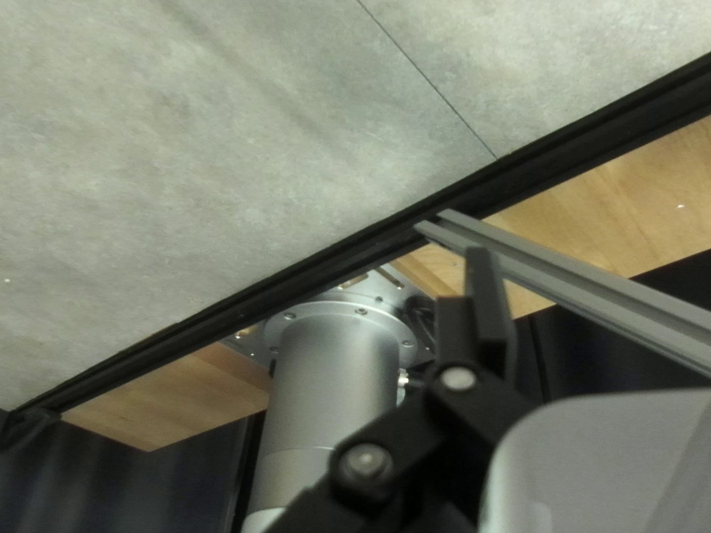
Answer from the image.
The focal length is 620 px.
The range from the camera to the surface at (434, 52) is 29.7 centimetres.
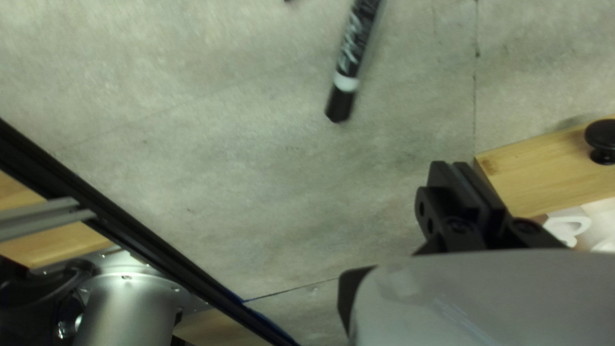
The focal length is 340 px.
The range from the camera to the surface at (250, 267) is 40.4 centimetres.
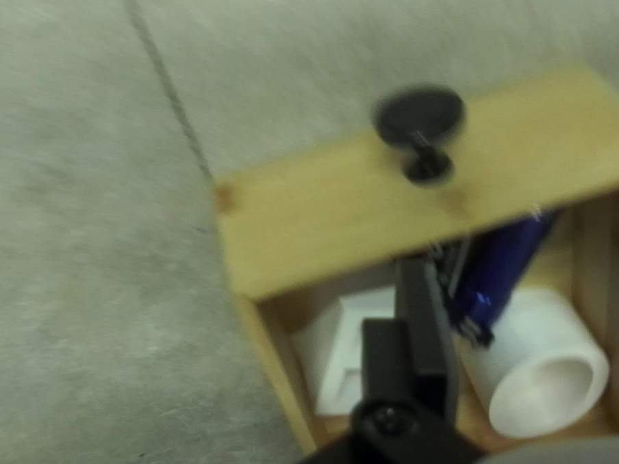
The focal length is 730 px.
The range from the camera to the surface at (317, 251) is 24.3 centimetres.
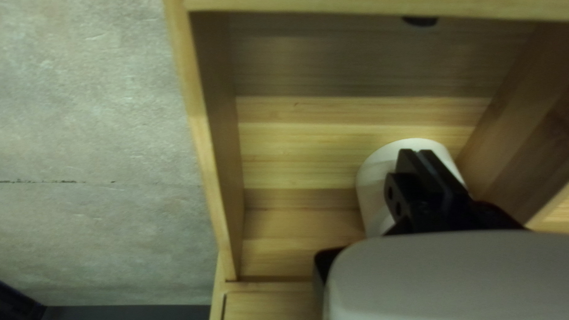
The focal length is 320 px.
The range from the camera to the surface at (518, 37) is 14.9 centimetres.
